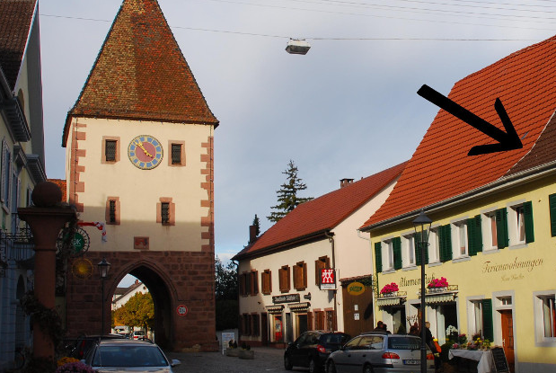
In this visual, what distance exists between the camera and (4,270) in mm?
25198

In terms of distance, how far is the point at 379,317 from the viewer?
31.4 metres

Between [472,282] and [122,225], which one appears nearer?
[472,282]

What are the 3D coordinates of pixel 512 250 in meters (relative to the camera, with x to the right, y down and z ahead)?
(6.69, 1.82, 22.82)

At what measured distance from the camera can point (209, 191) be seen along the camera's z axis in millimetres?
44150

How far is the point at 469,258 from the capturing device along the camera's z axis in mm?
25227

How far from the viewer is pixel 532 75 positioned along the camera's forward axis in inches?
1051

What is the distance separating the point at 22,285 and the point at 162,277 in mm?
12385

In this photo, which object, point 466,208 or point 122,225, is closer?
point 466,208

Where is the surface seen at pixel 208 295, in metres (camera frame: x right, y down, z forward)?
(-3.60, 5.71, 43.34)

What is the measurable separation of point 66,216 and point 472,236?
619 inches

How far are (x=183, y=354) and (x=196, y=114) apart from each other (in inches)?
509

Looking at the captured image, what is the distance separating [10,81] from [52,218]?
13276 millimetres

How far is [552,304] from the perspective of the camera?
2137 centimetres

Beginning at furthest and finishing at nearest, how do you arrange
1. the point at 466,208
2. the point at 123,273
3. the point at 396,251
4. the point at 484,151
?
the point at 123,273 > the point at 396,251 > the point at 466,208 > the point at 484,151

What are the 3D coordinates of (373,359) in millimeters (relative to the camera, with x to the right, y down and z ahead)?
(2586, 4711, 22006)

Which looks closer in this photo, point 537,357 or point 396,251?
point 537,357

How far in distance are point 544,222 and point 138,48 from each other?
99.8 feet

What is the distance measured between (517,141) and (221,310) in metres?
61.1

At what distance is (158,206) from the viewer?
43.4 m

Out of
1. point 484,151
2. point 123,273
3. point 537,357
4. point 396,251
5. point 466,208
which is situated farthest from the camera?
point 123,273

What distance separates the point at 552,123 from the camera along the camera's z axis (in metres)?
23.1

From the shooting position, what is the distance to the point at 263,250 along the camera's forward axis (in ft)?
172
